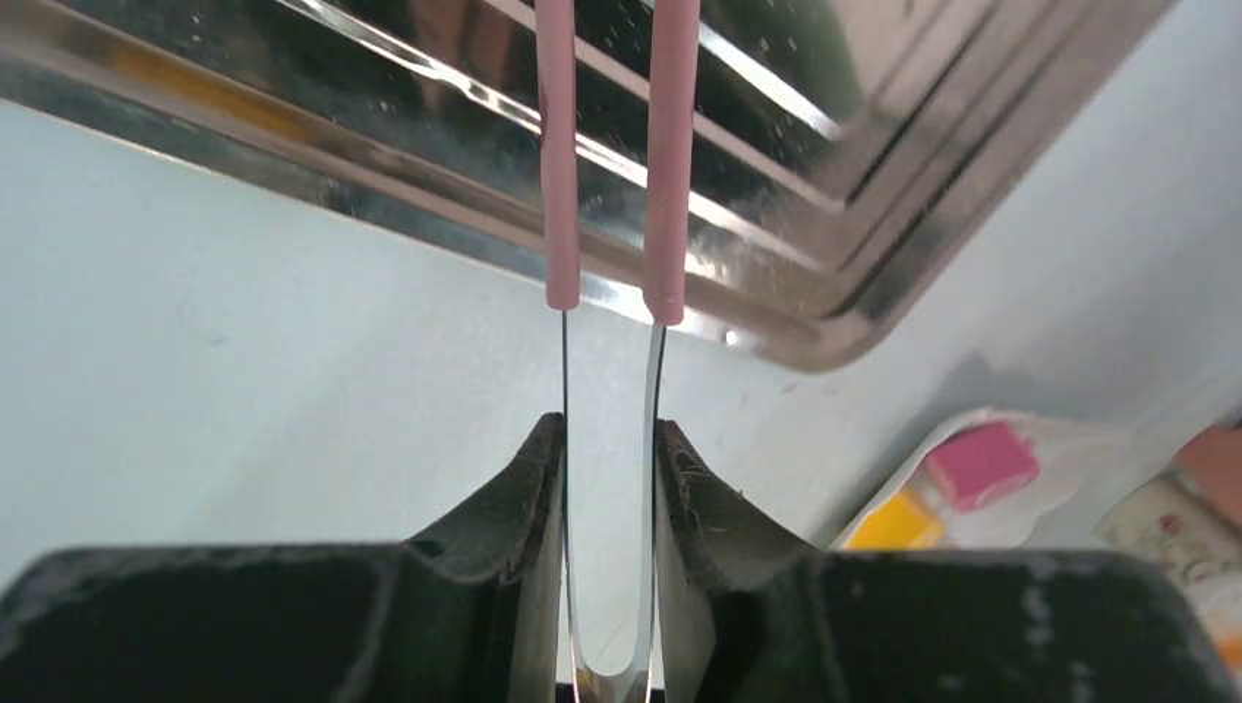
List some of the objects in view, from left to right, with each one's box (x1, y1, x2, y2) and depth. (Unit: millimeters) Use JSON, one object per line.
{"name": "silver metal tray", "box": [0, 0, 1173, 371], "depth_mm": 229}
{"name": "pink block", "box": [924, 423, 1040, 513], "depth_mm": 377}

